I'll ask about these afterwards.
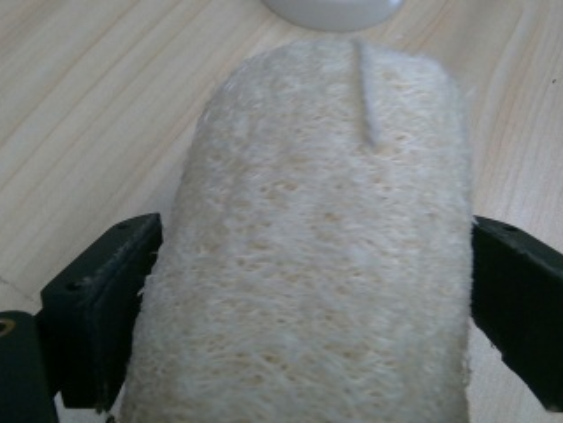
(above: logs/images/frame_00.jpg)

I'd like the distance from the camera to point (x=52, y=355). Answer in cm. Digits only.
6.4
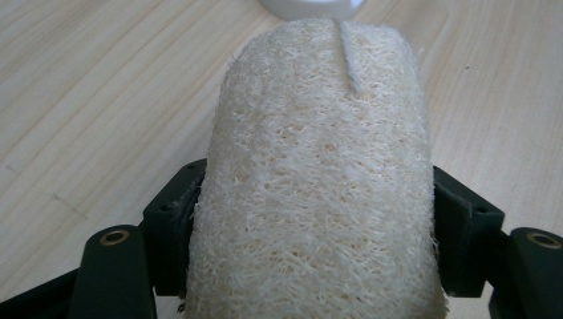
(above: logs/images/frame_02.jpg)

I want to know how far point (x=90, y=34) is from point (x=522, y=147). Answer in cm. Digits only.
22.2
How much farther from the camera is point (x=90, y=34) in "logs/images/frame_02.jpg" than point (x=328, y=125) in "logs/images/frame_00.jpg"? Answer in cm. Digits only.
8.3
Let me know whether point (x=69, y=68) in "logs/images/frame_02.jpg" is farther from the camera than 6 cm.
yes
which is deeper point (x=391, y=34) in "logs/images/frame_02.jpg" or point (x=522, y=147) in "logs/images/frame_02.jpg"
point (x=522, y=147) in "logs/images/frame_02.jpg"
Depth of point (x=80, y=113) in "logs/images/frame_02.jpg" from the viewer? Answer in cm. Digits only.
13.3
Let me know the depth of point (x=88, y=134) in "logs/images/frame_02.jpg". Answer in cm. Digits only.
12.9
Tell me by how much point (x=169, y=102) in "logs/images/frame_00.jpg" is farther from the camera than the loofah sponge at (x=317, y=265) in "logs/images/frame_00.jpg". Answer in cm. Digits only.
8.1
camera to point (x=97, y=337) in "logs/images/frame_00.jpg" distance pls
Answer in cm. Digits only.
6.4
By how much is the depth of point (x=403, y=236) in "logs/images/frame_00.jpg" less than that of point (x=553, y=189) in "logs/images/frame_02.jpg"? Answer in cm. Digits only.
6.5
